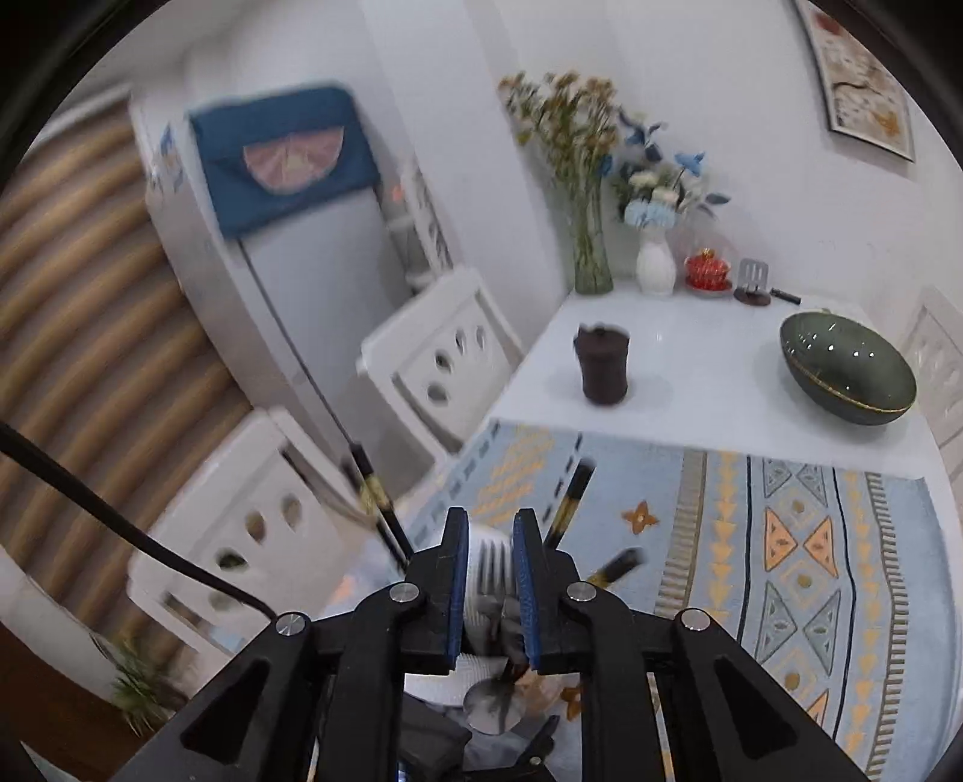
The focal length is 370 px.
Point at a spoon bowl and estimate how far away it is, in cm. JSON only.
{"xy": [487, 710], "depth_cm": 14.1}
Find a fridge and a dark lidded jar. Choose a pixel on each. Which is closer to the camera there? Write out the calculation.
Fridge: pixel (313, 270), depth ~ 81.6 cm
Dark lidded jar: pixel (602, 370), depth ~ 46.3 cm
Depths: 46.3 < 81.6
Closer to the camera: dark lidded jar
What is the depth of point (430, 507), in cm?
44.0
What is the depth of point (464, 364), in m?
0.652
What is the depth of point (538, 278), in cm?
75.1
